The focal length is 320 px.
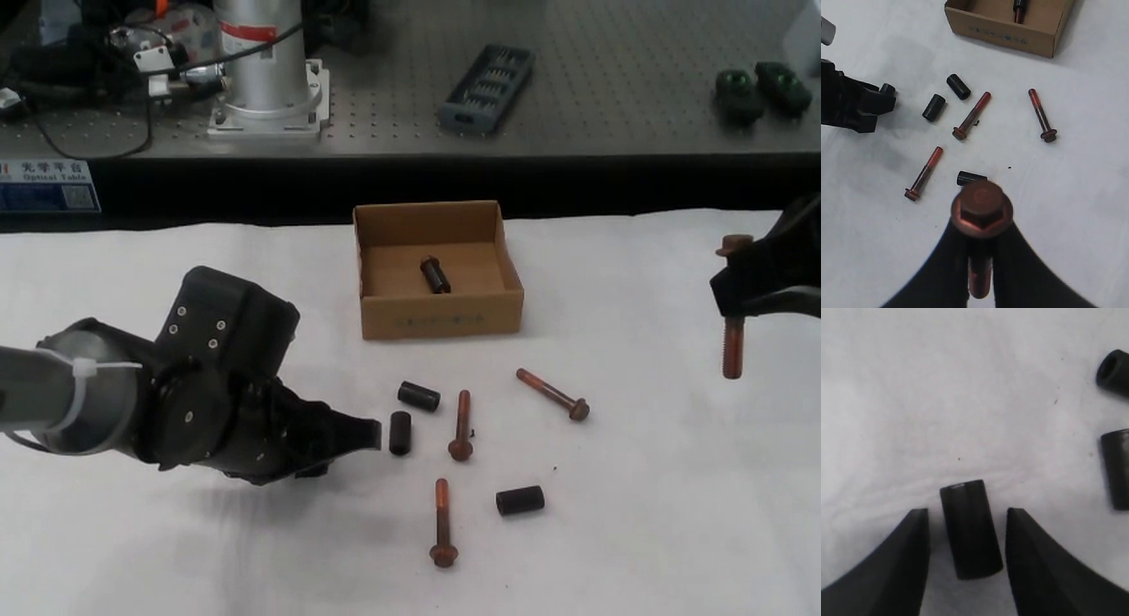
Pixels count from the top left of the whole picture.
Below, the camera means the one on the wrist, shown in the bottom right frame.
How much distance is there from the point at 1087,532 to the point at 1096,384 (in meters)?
0.064

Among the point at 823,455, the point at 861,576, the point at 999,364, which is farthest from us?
the point at 999,364

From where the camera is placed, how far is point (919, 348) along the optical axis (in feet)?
0.409

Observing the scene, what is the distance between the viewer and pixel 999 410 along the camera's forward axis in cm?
12.9

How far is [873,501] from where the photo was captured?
11.3cm

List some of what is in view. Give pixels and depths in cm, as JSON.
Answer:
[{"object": "sleeve", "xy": [971, 539], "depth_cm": 10.9}]

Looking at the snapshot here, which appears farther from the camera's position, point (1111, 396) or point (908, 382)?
point (1111, 396)

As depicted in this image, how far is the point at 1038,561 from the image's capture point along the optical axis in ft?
0.270

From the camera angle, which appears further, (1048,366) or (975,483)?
(1048,366)

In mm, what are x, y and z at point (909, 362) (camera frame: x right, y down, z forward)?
(-26, -39, 123)

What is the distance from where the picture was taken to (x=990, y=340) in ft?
0.434

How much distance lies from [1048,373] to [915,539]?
8.9 centimetres

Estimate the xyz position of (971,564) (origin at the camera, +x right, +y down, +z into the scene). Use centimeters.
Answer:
(-0.1, 3.5, 10.9)

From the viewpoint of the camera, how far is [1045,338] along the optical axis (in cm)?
13.9

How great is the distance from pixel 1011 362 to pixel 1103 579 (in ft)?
0.298

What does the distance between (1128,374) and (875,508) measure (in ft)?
0.372

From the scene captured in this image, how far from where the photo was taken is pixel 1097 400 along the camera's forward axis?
0.141 meters

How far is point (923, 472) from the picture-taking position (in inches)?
4.68
